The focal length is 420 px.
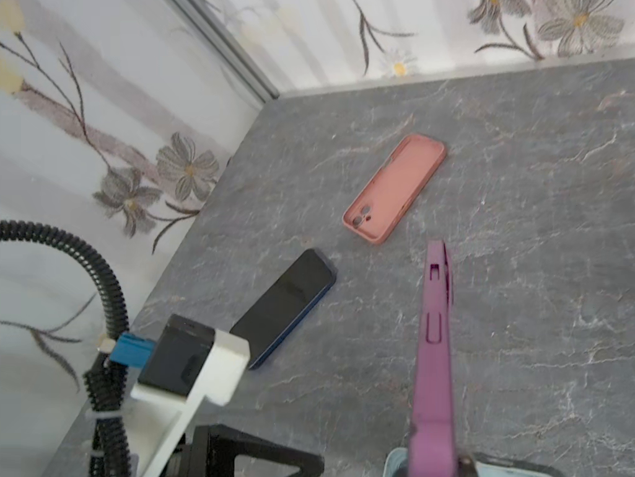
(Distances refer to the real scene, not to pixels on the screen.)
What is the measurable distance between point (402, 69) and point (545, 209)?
37.8cm

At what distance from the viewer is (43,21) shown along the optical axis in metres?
0.687

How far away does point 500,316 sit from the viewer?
364 mm

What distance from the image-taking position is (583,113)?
1.361 feet

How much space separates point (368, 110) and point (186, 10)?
355mm

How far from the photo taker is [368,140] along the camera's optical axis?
622 mm

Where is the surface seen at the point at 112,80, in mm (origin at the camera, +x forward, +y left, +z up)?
(746, 290, 219)

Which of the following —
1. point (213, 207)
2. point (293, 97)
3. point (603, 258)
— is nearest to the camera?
point (603, 258)

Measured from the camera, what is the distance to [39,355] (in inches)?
28.15

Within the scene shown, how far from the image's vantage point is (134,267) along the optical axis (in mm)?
788

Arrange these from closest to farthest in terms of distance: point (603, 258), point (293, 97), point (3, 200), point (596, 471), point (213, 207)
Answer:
point (596, 471)
point (603, 258)
point (3, 200)
point (213, 207)
point (293, 97)

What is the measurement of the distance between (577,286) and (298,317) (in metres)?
0.316

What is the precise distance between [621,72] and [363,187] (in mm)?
338

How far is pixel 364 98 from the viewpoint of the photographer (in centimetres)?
68.5

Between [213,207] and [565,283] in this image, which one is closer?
[565,283]

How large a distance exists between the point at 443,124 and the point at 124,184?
1.683ft

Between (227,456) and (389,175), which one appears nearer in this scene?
(227,456)

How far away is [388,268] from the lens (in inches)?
18.85

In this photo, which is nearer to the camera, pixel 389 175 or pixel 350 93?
pixel 389 175

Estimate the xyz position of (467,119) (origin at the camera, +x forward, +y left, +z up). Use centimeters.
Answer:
(52.0, -19.4, 14.6)

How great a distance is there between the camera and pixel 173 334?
0.804 ft

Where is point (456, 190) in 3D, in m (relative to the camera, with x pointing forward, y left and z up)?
(0.473, -0.163, 0.054)

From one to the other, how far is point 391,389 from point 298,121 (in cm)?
49.8
